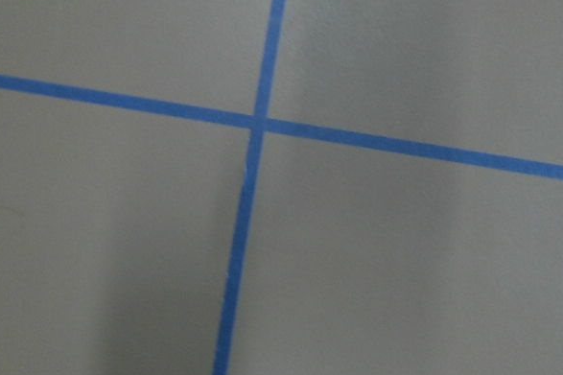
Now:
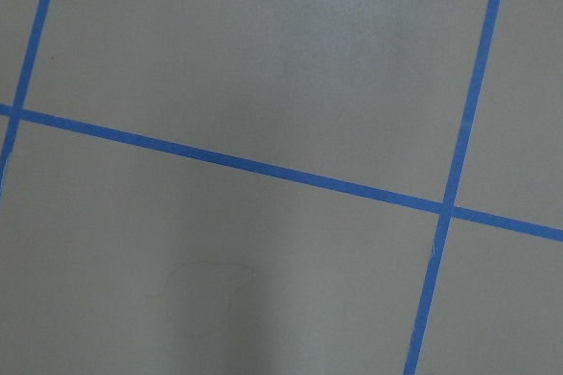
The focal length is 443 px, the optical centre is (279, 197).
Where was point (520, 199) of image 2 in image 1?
[347, 103]
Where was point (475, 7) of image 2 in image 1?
out of view
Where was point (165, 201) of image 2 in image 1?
out of view
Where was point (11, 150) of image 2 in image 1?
out of view
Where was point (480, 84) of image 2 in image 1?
out of view
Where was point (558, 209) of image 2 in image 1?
[395, 112]
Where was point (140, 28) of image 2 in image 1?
out of view
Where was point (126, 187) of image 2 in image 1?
out of view
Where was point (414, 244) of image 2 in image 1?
[221, 166]
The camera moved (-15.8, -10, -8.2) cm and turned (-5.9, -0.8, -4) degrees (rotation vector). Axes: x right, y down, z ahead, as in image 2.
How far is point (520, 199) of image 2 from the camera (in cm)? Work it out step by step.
In image 1: (347, 103)
Lens distortion: small
Without the rotation = (347, 103) rotated by (5.9, 0.8, 4) degrees = (364, 59)
Parallax in x = 364 - 520 = -156 px
Pixels from centre = 364 - 279 = 85 px
Depth = (focal length * move right - pixels from centre * move ahead) / parallax = (443 * (-15.8) - 85 * (-8.2)) / (-156) = (-6999.4 - (-697)) / (-156) = -6302.4 / (-156) = 40.4 cm
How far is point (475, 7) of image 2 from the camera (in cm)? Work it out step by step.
In image 1: out of view, so can't triangulate
Depth ~ 40.5 cm
